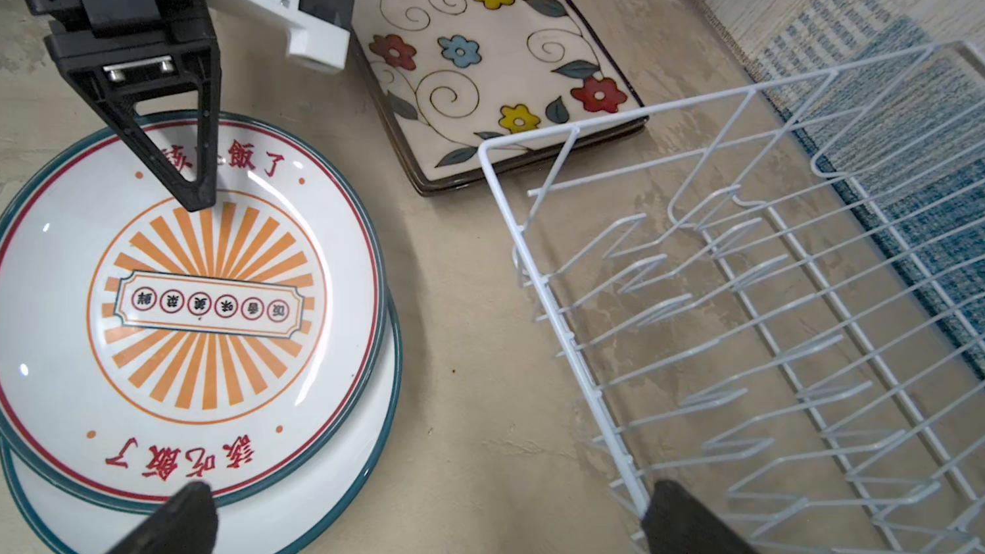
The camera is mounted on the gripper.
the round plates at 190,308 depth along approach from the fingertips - 168 millimeters
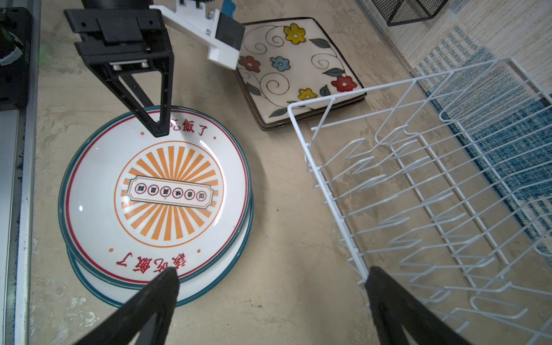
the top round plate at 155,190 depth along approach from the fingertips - 154 millimeters
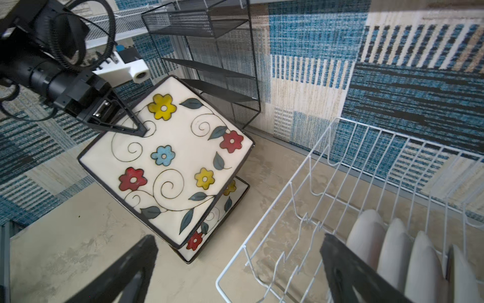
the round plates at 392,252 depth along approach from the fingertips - 53 millimeters
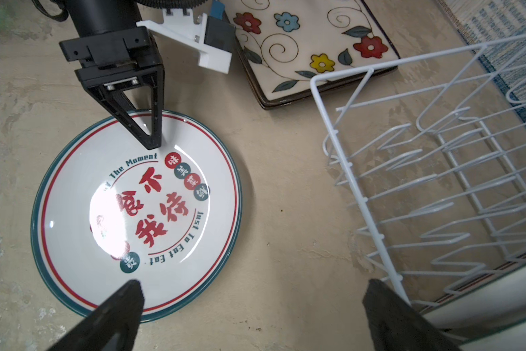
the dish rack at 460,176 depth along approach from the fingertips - 221 millimeters
